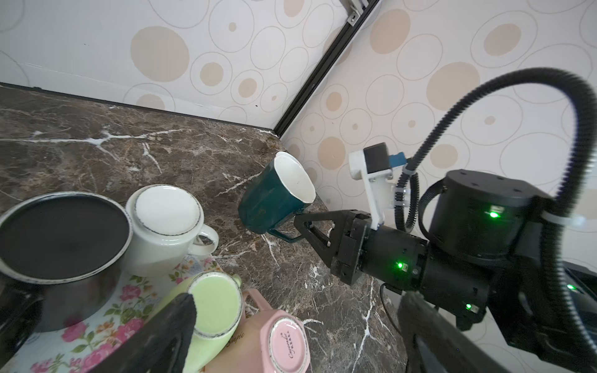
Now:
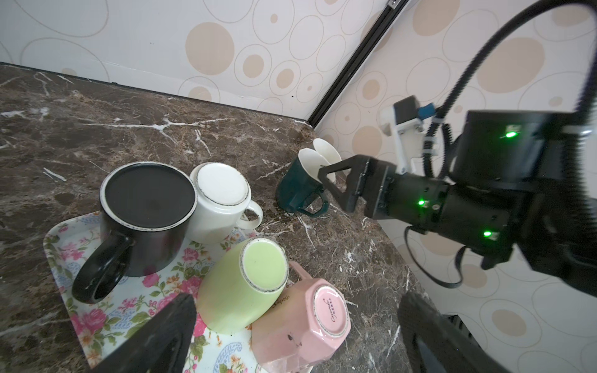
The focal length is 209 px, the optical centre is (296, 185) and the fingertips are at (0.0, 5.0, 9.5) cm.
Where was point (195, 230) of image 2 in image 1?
[135, 264]
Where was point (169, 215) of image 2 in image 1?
[92, 259]
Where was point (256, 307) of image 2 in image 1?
[205, 353]
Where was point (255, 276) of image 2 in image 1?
[201, 320]
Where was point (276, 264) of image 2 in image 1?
[227, 302]
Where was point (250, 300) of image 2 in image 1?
[196, 348]
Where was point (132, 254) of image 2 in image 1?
[43, 307]
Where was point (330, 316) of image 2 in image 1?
[288, 352]
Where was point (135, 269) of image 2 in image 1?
[49, 323]
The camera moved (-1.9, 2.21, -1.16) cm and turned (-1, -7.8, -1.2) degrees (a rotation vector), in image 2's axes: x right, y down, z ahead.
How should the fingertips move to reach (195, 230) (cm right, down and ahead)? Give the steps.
In image 1: (135, 264)
Lens distortion: small
Without the rotation = (135, 264) rotated by (1, 7.8, 1.2) degrees = (176, 250)
Disparity in y = 250 - 230 = 20 px
Pixels from centre = 250 - 185 = 65 px
Depth = (focal length × move down - pixels from centre × move ahead) / disparity = (209 × 2.21 - 65 × (-1.16)) / 20 = (461.89 - (-75.4)) / 20 = 537.29 / 20 = 26.9 cm
Right of the camera ≈ -12.9 cm
Down from the camera ≈ 5.3 cm
From the fingertips = (right, down, depth) - fingertips = (-12.9, 5.3, 26.9) - (0.0, 5.0, 9.5) = (-12.9, 0.3, 17.4) cm
Would the fingertips close on that exact spot? no
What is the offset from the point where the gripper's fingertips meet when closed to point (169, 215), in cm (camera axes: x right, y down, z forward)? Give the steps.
In image 1: (92, 259)
Lens distortion: small, but non-square pixels can throw off triangulation
Depth ≈ 20.0 cm
Right of the camera ≈ -12.1 cm
Down from the camera ≈ 2.7 cm
From the fingertips = (right, down, depth) - fingertips = (-12.1, 2.7, 20.0) - (0.0, 5.0, 9.5) = (-12.1, -2.3, 10.5) cm
Would the fingertips close on that exact spot? no
